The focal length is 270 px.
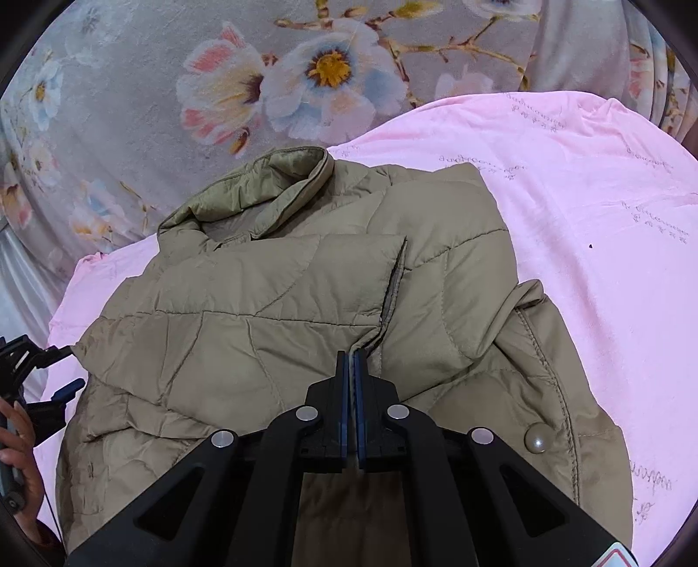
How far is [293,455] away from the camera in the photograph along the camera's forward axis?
0.058 m

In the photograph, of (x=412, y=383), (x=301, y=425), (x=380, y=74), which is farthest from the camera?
(x=380, y=74)

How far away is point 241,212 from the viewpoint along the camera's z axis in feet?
0.995

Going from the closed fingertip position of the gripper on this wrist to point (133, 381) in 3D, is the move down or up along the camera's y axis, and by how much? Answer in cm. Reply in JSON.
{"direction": "down", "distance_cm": 3.0}

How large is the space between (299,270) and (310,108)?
338mm

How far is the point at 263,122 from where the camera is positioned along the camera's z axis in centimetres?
36.2

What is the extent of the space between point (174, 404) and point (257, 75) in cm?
42.3

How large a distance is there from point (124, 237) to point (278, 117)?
0.503m

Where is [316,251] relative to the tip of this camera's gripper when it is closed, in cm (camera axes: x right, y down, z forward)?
(-2.1, -6.0, 3.1)

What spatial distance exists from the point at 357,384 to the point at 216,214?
29.3cm

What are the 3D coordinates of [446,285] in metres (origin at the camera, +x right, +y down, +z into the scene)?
(0.047, -0.002, 0.127)

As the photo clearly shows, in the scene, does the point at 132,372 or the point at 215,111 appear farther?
the point at 215,111

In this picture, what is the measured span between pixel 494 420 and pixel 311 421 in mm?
70

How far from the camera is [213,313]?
0.163 m

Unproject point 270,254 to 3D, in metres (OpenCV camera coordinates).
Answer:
(-0.054, -0.024, 0.176)

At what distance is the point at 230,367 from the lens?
136 millimetres

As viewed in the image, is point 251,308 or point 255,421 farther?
point 251,308

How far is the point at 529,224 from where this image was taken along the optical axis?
0.570 feet

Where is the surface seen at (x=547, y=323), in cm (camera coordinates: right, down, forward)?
(9.8, 1.6, 10.8)

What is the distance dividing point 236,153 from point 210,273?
321 mm

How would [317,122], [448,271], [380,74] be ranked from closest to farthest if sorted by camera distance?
[448,271]
[380,74]
[317,122]

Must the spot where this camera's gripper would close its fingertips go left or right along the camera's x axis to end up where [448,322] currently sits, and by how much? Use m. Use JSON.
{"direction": "right", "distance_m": 0.043}

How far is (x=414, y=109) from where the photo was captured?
35.2 cm

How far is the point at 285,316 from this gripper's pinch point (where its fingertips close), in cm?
4.6

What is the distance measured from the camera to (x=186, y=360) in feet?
0.477

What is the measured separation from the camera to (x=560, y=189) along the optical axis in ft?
0.608

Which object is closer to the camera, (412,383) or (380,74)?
(412,383)
